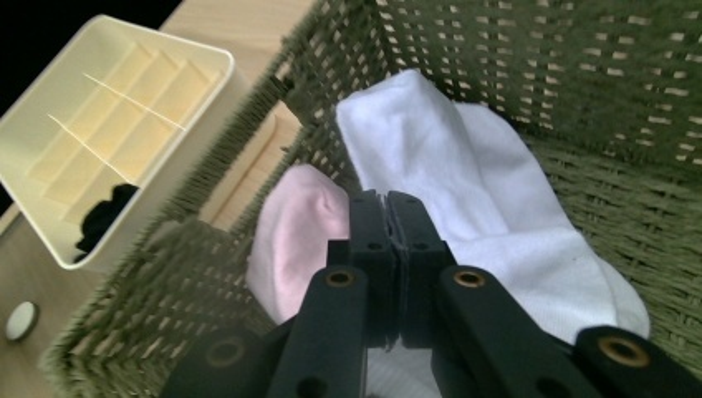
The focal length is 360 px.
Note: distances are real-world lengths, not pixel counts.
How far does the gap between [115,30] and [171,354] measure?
39.6 centimetres

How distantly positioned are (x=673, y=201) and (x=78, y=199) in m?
0.441

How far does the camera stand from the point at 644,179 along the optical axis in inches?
7.88

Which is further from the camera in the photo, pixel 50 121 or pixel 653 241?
pixel 50 121

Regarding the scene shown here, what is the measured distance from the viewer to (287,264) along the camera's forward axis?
19.0 cm

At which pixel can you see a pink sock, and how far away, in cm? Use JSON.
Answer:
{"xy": [295, 231], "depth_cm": 19.8}

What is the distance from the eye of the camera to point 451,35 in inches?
8.31

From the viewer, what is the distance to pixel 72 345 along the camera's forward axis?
0.532ft

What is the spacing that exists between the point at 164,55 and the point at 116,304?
312mm

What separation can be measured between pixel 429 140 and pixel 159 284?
0.162 meters

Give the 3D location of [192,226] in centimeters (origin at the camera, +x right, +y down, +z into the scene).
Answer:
(-8.2, 1.5, 18.7)

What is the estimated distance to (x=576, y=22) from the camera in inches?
6.32

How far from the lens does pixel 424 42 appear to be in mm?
229

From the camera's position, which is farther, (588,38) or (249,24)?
(249,24)

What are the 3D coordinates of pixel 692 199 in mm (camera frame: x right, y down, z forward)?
(180, 1, 188)

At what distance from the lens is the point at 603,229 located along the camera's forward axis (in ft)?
0.650

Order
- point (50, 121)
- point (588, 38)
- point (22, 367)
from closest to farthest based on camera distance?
point (588, 38) < point (22, 367) < point (50, 121)

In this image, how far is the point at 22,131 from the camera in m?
0.405
